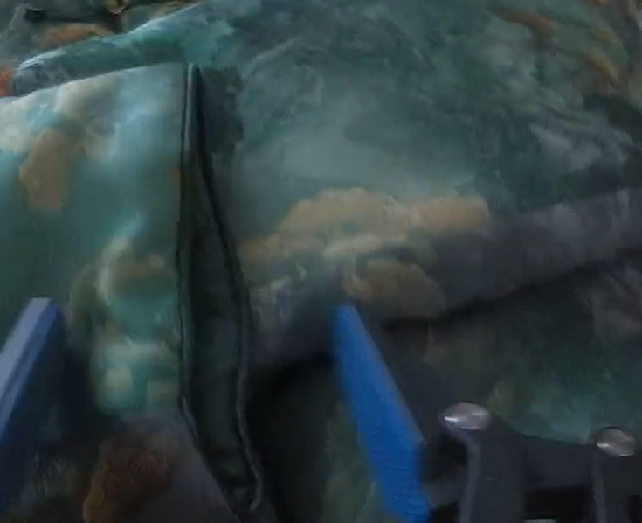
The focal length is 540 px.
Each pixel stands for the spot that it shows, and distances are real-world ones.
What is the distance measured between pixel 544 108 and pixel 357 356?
0.15m

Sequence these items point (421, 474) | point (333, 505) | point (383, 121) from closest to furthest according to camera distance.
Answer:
point (421, 474) → point (333, 505) → point (383, 121)

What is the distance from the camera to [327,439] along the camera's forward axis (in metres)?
0.16

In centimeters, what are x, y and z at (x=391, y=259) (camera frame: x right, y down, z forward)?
(2.2, 0.0, 16.8)

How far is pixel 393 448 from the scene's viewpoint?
8.8 centimetres

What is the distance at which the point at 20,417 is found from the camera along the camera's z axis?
0.08 metres

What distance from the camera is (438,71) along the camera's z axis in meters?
0.21

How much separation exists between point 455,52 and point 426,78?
0.077ft

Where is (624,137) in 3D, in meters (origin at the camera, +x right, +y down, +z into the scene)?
(0.134, -0.046, 0.204)

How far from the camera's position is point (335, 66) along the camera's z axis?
8.34 inches

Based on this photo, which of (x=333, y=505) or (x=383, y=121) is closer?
(x=333, y=505)

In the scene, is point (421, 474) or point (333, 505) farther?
point (333, 505)

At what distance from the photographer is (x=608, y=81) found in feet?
0.71

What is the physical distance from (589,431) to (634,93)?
0.507 ft

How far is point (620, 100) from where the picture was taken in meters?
0.21

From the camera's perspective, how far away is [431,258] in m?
0.17

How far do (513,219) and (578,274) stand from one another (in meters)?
0.04

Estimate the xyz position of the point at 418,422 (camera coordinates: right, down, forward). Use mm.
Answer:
(17, 26, 85)

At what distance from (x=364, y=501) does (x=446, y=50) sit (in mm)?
181

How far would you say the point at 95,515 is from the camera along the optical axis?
0.357 ft

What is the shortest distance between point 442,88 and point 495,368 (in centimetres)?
11.2

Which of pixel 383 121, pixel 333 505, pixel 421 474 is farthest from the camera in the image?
pixel 383 121

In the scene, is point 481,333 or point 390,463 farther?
point 481,333
